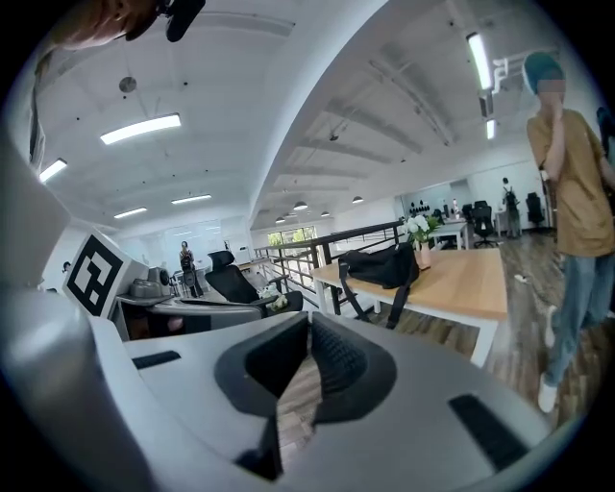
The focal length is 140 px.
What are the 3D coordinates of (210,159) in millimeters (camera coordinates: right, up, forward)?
(-2646, 2206, 3159)

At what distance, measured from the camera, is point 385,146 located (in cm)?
396.3

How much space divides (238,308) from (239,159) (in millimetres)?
4685

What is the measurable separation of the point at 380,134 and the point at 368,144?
575 millimetres

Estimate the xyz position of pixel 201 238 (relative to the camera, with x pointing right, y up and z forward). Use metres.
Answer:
(-3.653, 0.069, 4.252)

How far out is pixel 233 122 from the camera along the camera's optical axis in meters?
2.251

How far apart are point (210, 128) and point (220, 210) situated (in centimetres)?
286.8

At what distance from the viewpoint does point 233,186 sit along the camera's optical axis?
4.573 metres

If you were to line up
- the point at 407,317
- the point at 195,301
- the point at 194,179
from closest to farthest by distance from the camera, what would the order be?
the point at 195,301
the point at 407,317
the point at 194,179

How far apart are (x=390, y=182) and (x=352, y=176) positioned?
5.681ft

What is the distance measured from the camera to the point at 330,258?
1483 mm

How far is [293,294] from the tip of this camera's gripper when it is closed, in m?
1.454

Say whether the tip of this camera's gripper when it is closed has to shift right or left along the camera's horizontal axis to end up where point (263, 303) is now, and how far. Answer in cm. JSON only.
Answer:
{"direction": "left", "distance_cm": 34.3}

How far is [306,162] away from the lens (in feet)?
14.715

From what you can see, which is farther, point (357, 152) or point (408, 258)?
point (357, 152)

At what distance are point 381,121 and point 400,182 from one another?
3.257 metres

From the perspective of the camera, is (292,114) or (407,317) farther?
(407,317)

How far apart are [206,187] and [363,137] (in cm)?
513.8

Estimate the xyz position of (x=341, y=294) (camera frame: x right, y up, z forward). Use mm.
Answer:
(360, -598, 1536)

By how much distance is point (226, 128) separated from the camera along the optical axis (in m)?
2.339

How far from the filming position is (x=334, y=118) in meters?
2.651

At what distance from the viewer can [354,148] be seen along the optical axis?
4.056 metres

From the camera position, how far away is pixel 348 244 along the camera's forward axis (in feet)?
22.448

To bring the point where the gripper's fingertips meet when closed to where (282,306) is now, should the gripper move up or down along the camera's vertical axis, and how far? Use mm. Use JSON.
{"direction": "down", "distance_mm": 519}

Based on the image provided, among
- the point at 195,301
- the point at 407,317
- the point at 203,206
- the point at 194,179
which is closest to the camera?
the point at 195,301

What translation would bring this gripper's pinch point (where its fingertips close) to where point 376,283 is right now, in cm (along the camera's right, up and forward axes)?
(32.5, -15.2, 53.2)

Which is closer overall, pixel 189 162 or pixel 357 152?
pixel 189 162
